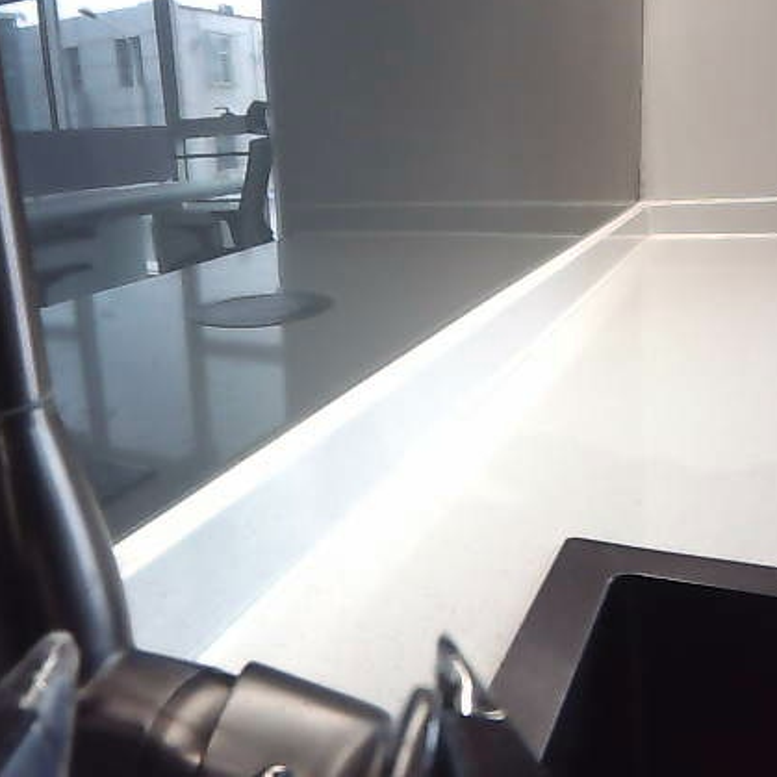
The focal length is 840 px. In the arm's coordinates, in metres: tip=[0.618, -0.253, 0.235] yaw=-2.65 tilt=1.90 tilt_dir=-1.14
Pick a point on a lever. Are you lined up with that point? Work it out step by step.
Lever: pixel (280, 720)
Spot straight below the gripper: below the image
Error right in the image: about -0.004 m
Error up in the image: about 0.041 m
Image right, in the arm's axes = (cos(yaw), sin(yaw)) = (cos(-2.65), sin(-2.65)) = (-0.882, -0.472)
Image up, in the arm's axes = (-sin(yaw), cos(yaw)) = (0.472, -0.882)
Move = error right * image right + error up * image up = -0.004 * (-0.882, -0.472) + 0.041 * (0.472, -0.882) = (0.023, -0.034) m
Goal = tip + move = (0.618, -0.253) + (0.023, -0.034) = (0.641, -0.287) m
Length of the move = sqrt(0.023^2 + (-0.034)^2) = 0.041 m
Lined up (within 0.02 m)? 0.041 >= 0.02, so no
